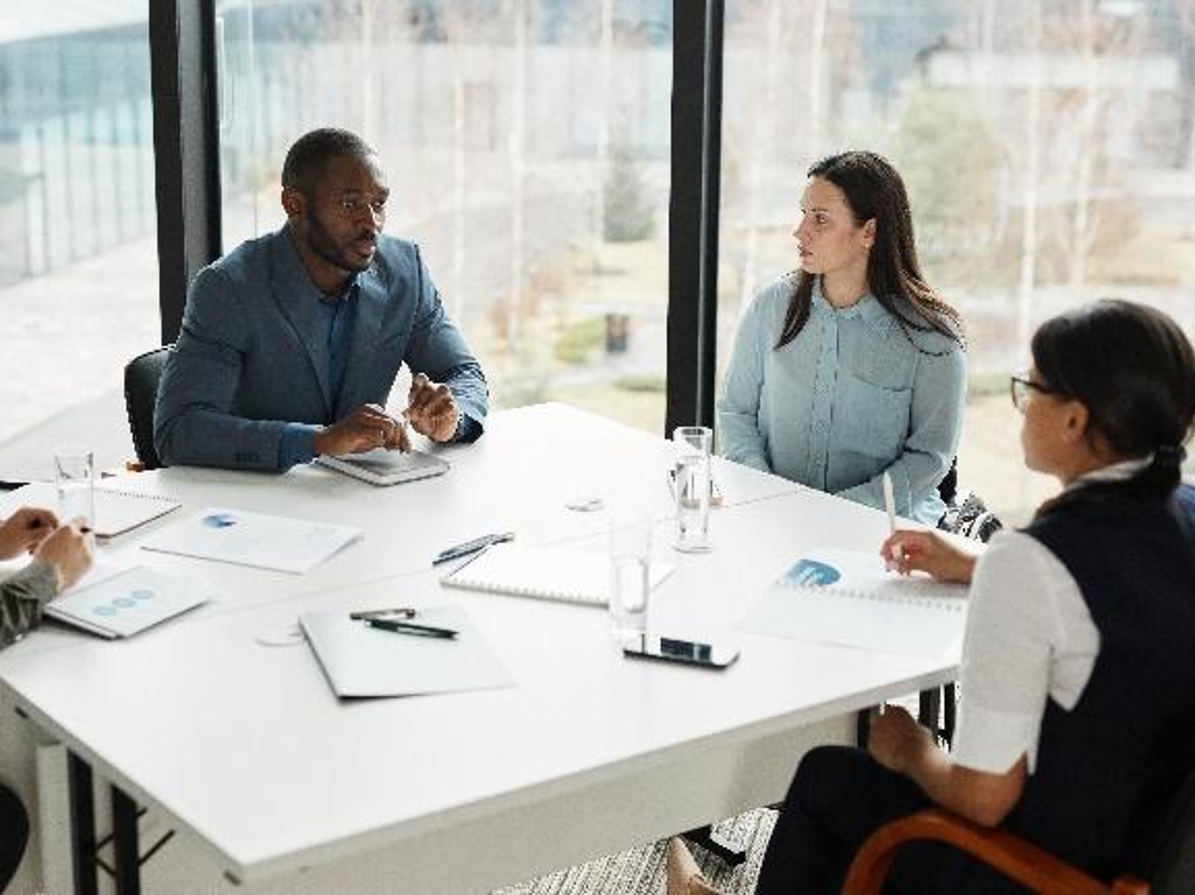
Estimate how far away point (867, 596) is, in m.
2.623
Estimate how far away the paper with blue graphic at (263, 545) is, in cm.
292.4
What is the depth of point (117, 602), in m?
2.619
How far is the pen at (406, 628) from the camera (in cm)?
252.1
